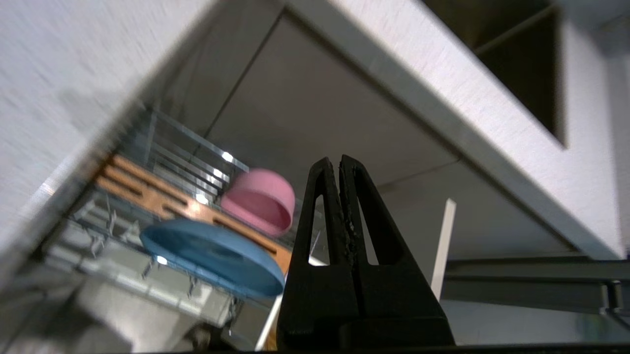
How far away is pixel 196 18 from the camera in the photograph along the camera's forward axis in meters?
0.22

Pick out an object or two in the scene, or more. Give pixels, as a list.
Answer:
- bowl (258,201)

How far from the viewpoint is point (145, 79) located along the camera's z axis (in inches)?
7.65

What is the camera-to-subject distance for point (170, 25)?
20.7cm
